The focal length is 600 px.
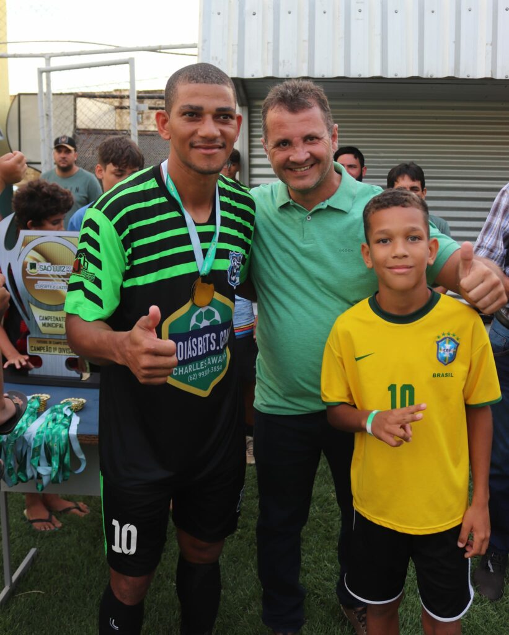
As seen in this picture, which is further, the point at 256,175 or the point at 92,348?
the point at 256,175

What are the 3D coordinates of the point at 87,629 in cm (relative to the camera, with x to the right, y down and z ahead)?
(-76, 142, 272)

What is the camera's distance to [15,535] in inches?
140

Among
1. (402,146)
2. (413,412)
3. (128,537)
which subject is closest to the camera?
(413,412)

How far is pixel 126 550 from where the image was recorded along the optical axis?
201 centimetres

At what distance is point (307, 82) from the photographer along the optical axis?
2168 millimetres

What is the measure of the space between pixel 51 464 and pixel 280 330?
3.52 ft

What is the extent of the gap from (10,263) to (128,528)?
1437 millimetres

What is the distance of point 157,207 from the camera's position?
1.89 metres

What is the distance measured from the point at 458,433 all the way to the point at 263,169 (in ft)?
14.4

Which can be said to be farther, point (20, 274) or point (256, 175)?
point (256, 175)

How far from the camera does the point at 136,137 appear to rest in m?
5.98

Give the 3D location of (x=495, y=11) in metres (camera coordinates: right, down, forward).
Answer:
(1.98, -2.52, 4.93)

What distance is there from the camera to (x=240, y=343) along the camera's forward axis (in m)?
4.33

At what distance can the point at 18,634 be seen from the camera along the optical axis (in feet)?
8.82

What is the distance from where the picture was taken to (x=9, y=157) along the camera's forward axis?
91.0 inches

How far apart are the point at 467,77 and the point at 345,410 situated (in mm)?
4162

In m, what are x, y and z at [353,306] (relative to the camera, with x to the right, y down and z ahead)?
(0.33, -0.04, 2.00)

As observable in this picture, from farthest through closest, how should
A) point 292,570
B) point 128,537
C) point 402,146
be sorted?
point 402,146 → point 292,570 → point 128,537

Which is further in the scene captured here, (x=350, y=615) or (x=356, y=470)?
(x=350, y=615)

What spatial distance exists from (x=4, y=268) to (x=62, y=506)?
69.6 inches

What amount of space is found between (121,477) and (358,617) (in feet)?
4.41

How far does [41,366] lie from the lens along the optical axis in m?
2.91
